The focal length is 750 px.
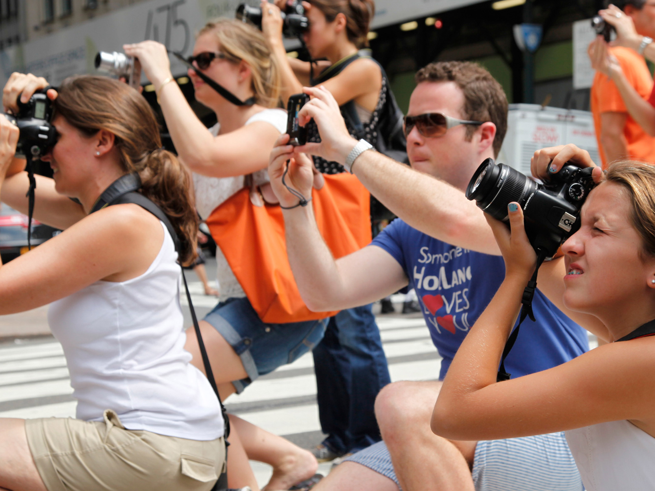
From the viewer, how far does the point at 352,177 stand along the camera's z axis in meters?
3.07

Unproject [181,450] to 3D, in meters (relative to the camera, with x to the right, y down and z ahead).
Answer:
(-0.42, 0.59, 2.16)

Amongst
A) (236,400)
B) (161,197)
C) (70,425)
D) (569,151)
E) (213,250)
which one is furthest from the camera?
(213,250)

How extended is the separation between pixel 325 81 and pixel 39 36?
25069mm

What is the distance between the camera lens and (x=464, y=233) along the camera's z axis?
79.1 inches

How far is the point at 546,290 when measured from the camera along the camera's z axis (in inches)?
74.0

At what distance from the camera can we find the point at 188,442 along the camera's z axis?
2.19 meters

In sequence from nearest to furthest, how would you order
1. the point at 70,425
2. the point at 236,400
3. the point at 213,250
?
the point at 70,425
the point at 236,400
the point at 213,250

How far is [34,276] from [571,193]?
144cm

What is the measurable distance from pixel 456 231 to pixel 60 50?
22.6 m

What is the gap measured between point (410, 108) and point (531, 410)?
131 centimetres

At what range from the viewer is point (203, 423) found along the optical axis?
7.39 feet

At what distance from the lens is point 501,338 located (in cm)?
156

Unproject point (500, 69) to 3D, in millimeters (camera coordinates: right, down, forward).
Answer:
(3751, -3812, 16237)

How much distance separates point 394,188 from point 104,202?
3.09 feet

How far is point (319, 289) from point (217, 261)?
84 cm

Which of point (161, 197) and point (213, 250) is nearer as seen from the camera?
point (161, 197)

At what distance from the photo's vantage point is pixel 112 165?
8.14 ft

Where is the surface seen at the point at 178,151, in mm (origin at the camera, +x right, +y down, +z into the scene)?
(-581, -367, 2936)

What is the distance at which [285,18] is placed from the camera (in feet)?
11.3

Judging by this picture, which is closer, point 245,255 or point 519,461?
point 519,461

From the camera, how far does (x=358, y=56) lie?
11.3 feet

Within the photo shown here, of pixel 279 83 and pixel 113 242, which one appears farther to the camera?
pixel 279 83
